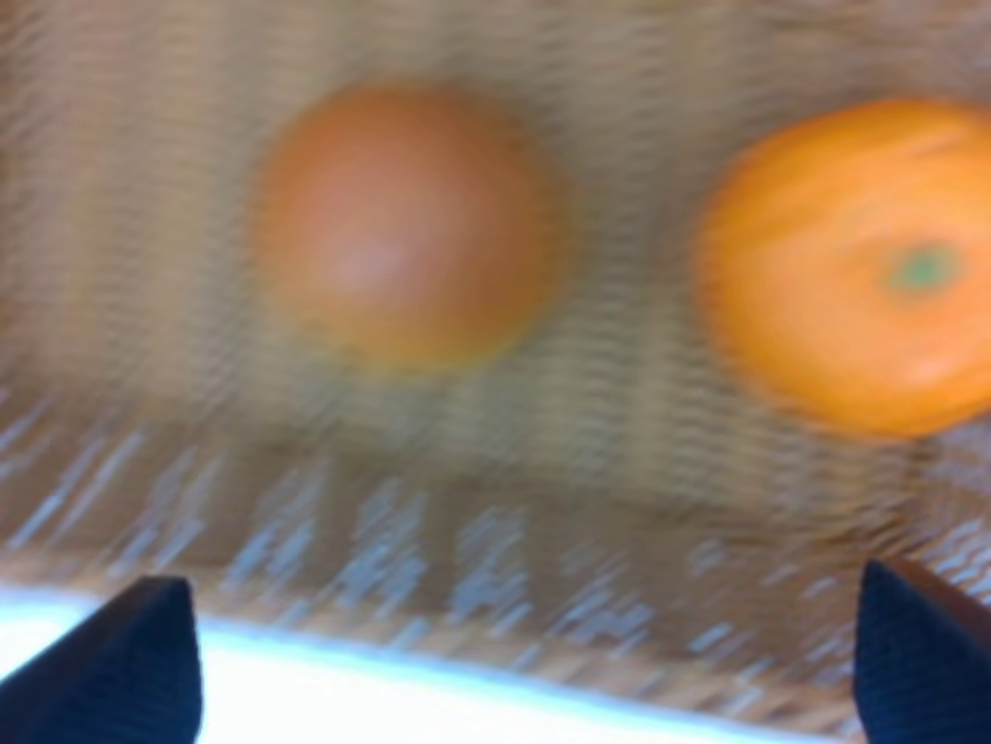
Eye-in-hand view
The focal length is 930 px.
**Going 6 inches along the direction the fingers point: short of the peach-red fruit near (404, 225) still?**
No.

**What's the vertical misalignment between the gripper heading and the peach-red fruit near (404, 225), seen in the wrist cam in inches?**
Up by 1.1 inches.

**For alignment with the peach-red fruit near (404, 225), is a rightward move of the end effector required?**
No.

